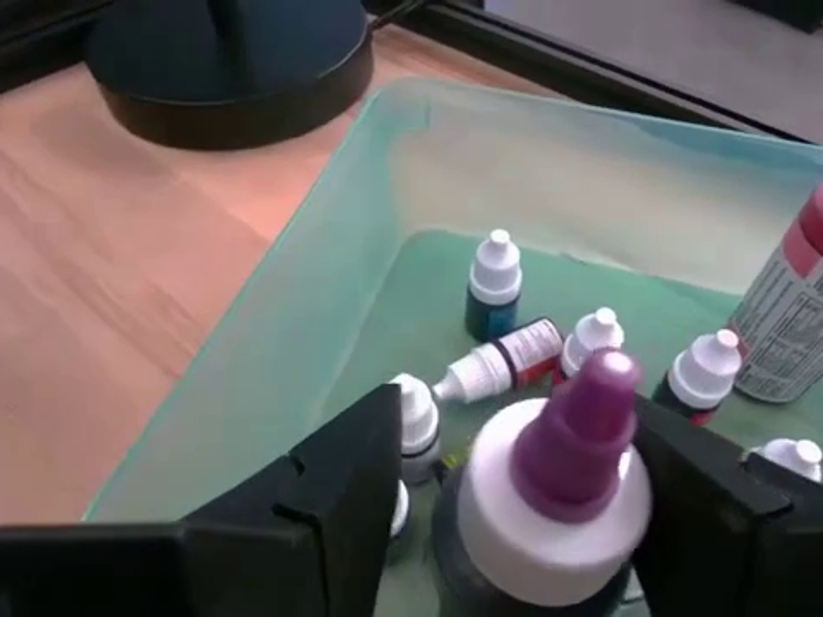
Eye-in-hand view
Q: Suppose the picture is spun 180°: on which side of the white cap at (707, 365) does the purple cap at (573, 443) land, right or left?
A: right
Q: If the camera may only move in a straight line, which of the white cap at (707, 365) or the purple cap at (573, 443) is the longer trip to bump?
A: the white cap
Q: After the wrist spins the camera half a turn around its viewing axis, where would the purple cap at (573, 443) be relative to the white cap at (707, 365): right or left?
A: right
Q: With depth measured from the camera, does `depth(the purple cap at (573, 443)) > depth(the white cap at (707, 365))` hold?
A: no
